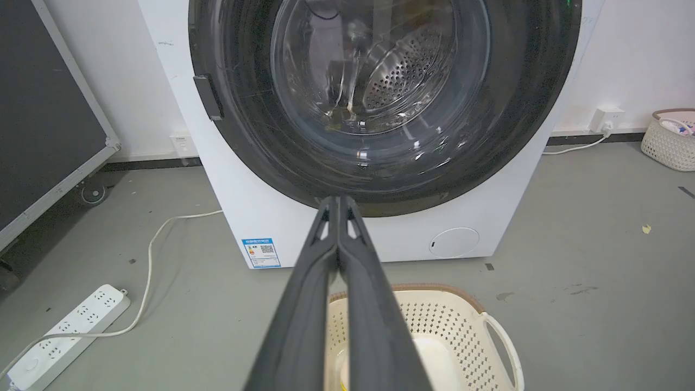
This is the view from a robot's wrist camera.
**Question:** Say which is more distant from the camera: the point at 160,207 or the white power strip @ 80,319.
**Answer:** The point at 160,207.

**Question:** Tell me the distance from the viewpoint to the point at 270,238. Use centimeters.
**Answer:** 58.1 cm.

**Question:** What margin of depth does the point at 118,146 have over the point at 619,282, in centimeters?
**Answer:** 39.8 cm.

